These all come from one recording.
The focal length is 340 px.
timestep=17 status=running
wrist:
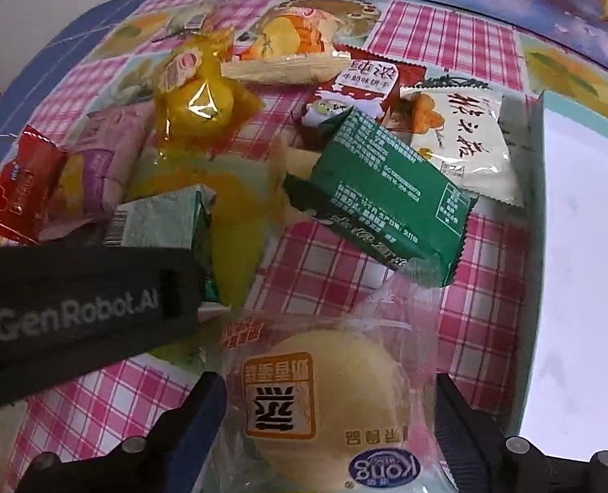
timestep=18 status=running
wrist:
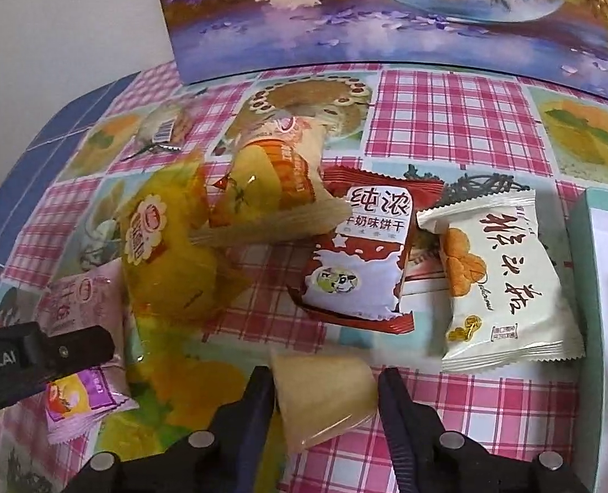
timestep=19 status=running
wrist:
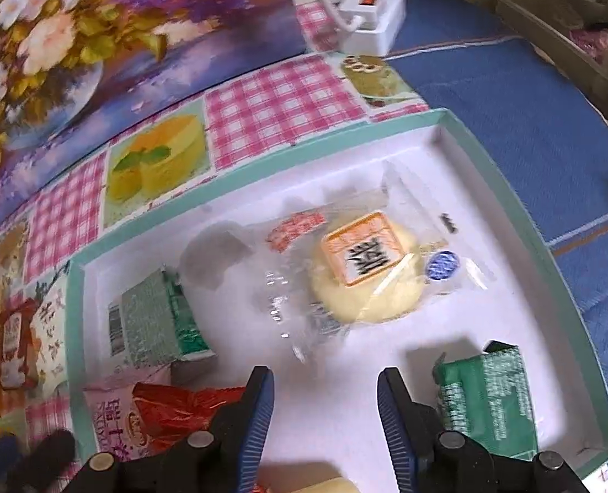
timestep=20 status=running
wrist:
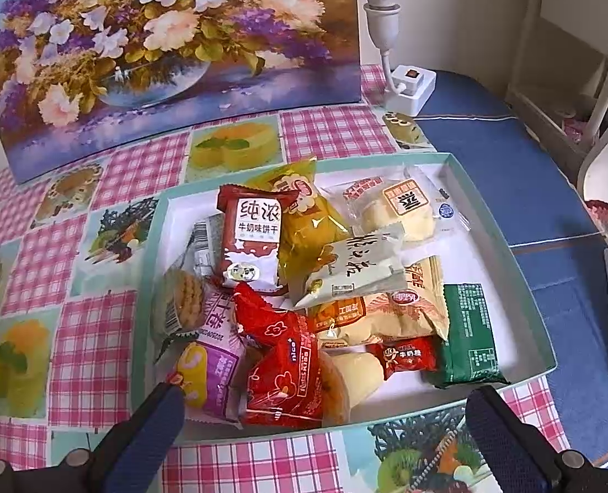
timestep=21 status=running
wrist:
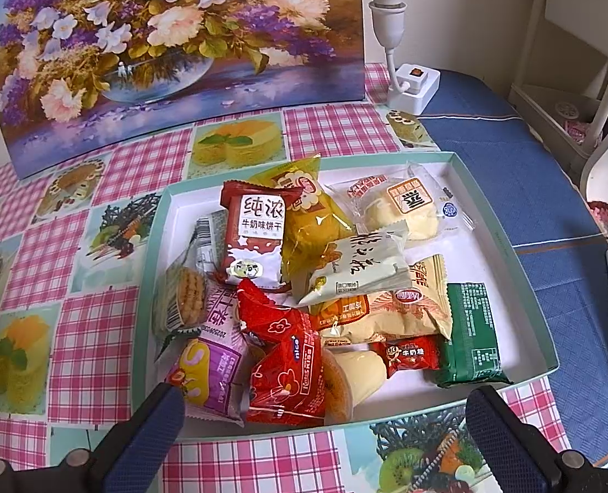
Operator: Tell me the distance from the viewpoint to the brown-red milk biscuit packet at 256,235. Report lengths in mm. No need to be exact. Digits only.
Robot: 232
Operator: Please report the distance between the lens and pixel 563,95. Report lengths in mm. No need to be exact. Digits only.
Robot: 492
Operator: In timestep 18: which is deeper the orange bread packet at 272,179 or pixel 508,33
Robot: pixel 508,33
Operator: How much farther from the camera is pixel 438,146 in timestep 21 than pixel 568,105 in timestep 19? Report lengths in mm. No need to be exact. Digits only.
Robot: 147
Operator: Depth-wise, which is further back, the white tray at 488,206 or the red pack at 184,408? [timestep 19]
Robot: white tray
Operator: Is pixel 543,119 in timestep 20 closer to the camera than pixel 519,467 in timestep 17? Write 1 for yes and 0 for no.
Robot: 0
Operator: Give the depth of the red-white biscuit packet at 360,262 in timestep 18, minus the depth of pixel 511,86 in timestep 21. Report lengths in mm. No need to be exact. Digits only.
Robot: -357
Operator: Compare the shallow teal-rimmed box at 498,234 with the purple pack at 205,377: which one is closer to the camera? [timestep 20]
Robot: purple pack
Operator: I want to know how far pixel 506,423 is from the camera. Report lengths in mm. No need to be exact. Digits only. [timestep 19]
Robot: 115
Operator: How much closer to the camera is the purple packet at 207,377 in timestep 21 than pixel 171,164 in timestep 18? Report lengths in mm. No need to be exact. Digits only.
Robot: 77
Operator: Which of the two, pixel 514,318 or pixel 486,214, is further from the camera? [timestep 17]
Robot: pixel 486,214
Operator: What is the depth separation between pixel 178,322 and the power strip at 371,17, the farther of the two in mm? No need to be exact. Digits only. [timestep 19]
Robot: 79
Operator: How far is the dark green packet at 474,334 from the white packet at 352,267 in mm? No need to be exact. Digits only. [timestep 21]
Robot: 96
